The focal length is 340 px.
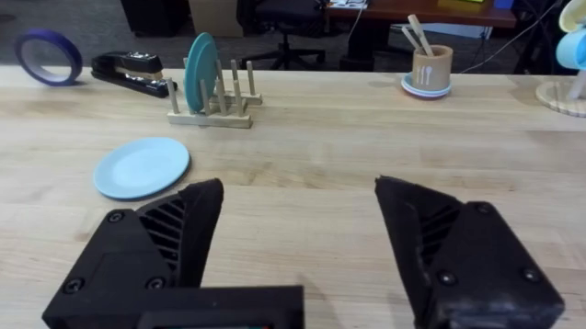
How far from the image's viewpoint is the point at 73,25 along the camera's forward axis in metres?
3.555

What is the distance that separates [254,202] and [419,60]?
0.349 m

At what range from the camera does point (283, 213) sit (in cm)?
37.4

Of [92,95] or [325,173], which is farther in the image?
[92,95]

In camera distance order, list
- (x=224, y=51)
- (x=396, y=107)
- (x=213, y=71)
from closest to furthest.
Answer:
(x=213, y=71), (x=396, y=107), (x=224, y=51)

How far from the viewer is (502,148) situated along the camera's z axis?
449mm

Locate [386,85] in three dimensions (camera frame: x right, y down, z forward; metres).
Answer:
(0.165, -0.139, 0.589)

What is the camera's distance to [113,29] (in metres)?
3.427

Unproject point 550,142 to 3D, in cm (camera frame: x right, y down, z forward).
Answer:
(35.3, -3.0, 45.5)

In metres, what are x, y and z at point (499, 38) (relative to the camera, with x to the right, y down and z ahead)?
(1.780, -1.094, 2.863)

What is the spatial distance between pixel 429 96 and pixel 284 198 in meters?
0.311

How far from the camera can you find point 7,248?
0.349 meters

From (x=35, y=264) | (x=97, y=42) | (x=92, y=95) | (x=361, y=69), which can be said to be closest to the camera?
(x=35, y=264)

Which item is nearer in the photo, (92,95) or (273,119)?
(273,119)

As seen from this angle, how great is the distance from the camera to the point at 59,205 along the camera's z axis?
0.391m

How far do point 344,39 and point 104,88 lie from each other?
2610 mm

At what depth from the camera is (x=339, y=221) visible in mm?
363

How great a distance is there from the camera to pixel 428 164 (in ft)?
1.407

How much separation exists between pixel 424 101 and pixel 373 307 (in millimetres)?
370

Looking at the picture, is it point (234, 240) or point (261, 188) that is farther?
point (261, 188)

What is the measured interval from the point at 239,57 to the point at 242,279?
2693 millimetres

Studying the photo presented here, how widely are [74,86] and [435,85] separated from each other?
0.629m

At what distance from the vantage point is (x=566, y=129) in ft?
1.568
